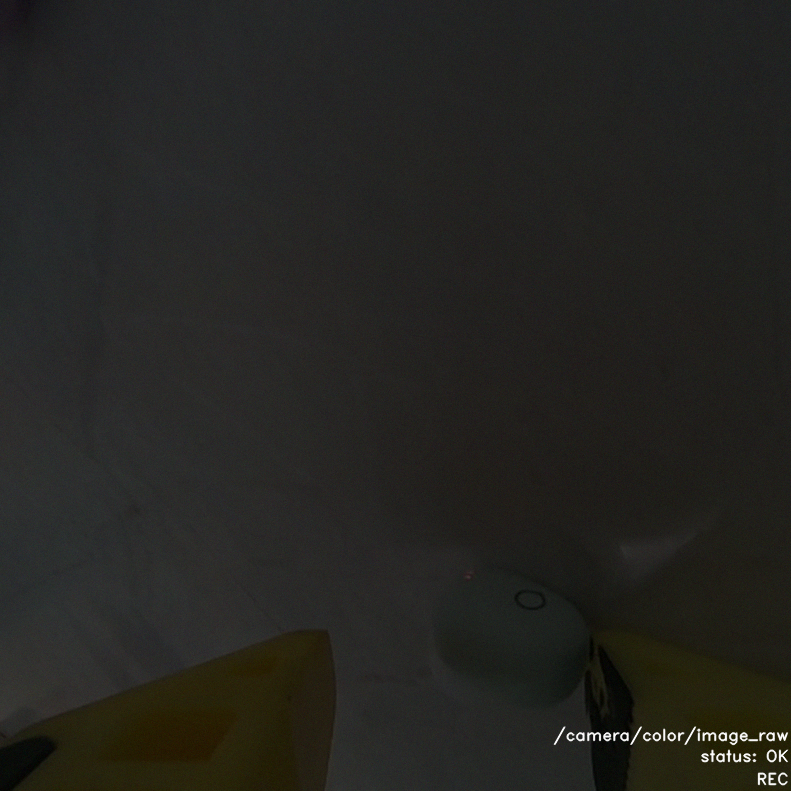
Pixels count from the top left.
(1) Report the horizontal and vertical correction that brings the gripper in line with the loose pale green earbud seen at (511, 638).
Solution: Right: 0.7 centimetres, up: 0.9 centimetres
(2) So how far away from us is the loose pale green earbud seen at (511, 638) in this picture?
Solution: 8.6 centimetres
